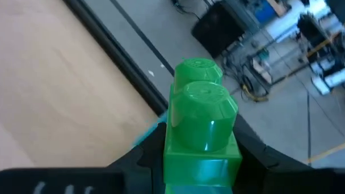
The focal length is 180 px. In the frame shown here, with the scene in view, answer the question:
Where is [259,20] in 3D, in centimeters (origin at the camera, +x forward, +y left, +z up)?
(239.4, -115.3, 101.0)

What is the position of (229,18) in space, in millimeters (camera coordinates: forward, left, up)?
(2016, -626, 864)

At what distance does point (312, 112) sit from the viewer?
3.56 m

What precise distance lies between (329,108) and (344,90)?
36.19 inches

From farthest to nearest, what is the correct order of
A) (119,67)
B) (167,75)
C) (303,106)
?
1. (303,106)
2. (167,75)
3. (119,67)

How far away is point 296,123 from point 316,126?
0.77 metres

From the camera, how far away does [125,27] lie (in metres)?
1.66

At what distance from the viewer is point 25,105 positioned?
0.20 meters

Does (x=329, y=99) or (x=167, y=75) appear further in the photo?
(x=329, y=99)

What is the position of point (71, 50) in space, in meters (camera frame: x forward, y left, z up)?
(0.261, 0.142, 0.065)

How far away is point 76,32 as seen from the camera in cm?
28.0

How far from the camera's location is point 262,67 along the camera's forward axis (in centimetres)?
261.8

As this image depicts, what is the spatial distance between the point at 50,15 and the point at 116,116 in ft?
0.57

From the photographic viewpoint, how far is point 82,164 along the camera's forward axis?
0.665ft

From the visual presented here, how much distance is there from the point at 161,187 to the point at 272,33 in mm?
3126

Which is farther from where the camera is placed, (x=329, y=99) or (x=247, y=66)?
(x=329, y=99)

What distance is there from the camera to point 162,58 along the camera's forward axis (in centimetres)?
174.7

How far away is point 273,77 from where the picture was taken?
274.2cm

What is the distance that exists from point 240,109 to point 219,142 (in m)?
2.21

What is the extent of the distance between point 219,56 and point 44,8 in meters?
2.30

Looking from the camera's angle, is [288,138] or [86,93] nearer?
[86,93]

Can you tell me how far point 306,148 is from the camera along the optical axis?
8.732 ft

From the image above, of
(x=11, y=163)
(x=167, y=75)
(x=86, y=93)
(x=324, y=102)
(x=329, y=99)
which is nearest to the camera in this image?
(x=11, y=163)
